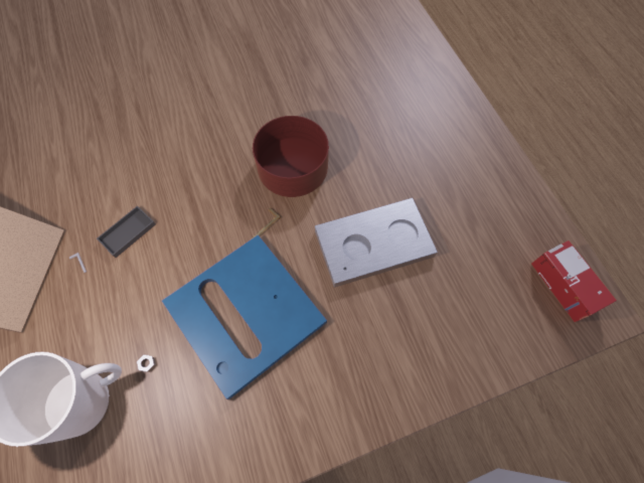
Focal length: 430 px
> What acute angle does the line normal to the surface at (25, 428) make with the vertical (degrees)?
85°
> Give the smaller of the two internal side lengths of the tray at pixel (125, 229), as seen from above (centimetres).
4 cm
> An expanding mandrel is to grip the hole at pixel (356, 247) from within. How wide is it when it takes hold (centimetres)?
4 cm
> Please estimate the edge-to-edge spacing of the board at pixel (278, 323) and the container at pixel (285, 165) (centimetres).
8 cm
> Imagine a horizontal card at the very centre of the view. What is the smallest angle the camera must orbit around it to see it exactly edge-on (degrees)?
66°
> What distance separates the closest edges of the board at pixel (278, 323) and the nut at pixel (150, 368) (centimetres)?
5 cm
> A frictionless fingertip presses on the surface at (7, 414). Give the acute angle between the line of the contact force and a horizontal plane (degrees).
3°
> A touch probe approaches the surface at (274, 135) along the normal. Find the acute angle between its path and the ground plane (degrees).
1°
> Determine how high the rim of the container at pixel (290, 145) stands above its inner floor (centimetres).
5 cm
